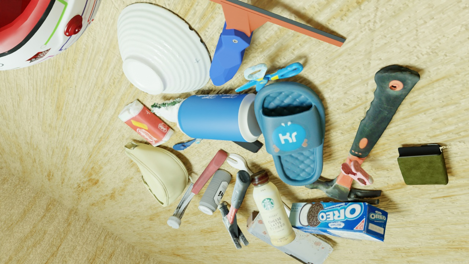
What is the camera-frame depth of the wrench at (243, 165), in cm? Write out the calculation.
Opposite edges: (228, 154), (290, 208)
Physical size across the view: about 19.5 cm
Apparent size = sqrt((290 - 228)^2 + (208 - 154)^2) = 82 px
Focal length: about 340 px
Distance = focal length * physical size / apparent size = 340 * 19.5 / 82 = 80.9 cm
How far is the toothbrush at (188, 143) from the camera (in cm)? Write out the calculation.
Opposite edges: (172, 147), (201, 139)
Physical size across the view: about 7.1 cm
Apparent size = sqrt((201 - 172)^2 + (147 - 139)^2) = 30 px
Distance = focal length * physical size / apparent size = 340 * 7.1 / 30 = 80.5 cm
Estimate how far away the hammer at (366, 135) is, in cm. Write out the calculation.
Opposite edges: (388, 65), (343, 201)
Physical size across the view: about 22.5 cm
Apparent size = sqrt((388 - 343)^2 + (201 - 65)^2) = 143 px
Distance = focal length * physical size / apparent size = 340 * 22.5 / 143 = 53.5 cm
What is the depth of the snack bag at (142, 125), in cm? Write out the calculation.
Opposite edges: (125, 106), (167, 140)
Physical size across the view: about 12.4 cm
Apparent size = sqrt((167 - 125)^2 + (140 - 106)^2) = 54 px
Distance = focal length * physical size / apparent size = 340 * 12.4 / 54 = 78.1 cm
